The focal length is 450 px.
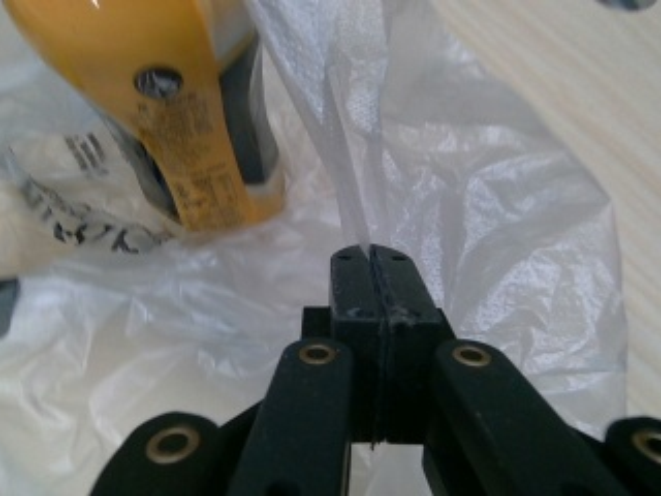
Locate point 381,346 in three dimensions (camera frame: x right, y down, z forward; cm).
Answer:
(0.9, 1.7, 7.8)

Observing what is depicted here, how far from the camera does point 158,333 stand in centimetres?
19.0

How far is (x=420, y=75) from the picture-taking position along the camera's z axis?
242 millimetres

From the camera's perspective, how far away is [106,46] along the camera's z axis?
95 mm

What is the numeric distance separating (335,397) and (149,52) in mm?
85

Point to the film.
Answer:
(354, 176)

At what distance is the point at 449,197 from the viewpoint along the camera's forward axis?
217mm

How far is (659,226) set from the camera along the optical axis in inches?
8.79

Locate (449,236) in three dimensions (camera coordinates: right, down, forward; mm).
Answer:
(55, -5, 210)

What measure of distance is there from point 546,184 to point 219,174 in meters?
0.164

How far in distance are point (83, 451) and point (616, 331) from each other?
22.8 cm

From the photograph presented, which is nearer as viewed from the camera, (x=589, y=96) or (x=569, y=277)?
(x=569, y=277)

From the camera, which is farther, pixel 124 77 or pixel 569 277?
pixel 569 277

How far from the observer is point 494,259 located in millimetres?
206

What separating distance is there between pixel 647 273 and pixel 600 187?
48 millimetres

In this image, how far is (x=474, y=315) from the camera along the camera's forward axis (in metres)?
0.198

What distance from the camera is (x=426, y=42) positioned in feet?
0.817

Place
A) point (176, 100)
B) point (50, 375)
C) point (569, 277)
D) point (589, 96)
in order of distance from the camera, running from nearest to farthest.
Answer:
point (176, 100)
point (50, 375)
point (569, 277)
point (589, 96)
